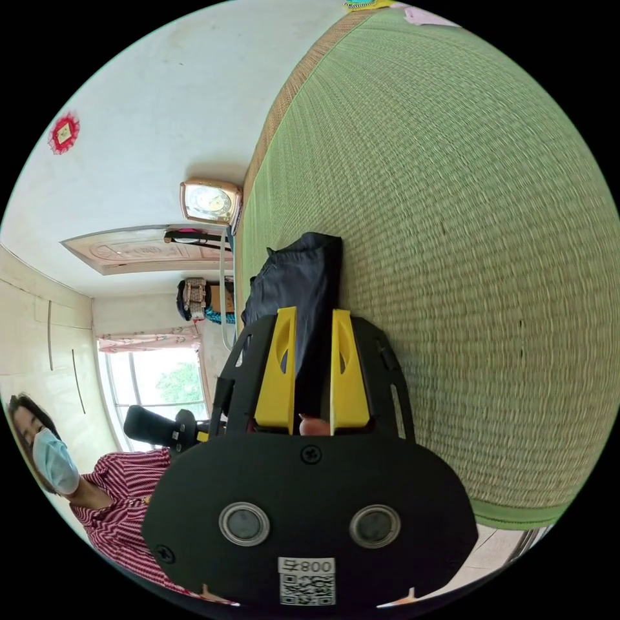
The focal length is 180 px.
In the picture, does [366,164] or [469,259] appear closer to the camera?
[469,259]

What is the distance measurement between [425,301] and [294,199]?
0.325m

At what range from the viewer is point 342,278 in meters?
0.210

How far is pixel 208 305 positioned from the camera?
246.6cm

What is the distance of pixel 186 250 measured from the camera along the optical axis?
1.700 m

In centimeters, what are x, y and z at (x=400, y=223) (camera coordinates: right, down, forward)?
(7.6, -8.1, 13.9)

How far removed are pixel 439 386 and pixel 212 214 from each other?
1518mm

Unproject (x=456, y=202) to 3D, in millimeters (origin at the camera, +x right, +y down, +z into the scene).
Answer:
(103, -82, 93)

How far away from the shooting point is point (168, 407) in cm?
268.0

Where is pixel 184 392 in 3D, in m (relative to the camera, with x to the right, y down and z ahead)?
(-2.561, 1.519, 2.864)

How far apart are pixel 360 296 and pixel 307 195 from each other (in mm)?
221

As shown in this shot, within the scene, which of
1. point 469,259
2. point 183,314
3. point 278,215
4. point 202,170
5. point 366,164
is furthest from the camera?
point 183,314

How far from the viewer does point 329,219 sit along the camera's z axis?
0.758ft

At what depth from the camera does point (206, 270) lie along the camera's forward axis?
7.091 ft

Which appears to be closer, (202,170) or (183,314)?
(202,170)

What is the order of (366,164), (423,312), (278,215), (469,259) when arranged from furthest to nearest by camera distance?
1. (278,215)
2. (366,164)
3. (423,312)
4. (469,259)

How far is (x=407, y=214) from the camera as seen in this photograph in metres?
0.132

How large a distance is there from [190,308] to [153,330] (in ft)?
4.066

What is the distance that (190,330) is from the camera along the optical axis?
2.831m

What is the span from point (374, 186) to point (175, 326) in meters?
3.647

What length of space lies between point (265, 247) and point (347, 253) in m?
0.396

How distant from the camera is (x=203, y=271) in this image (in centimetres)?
218.9

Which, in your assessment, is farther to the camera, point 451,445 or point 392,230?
point 392,230
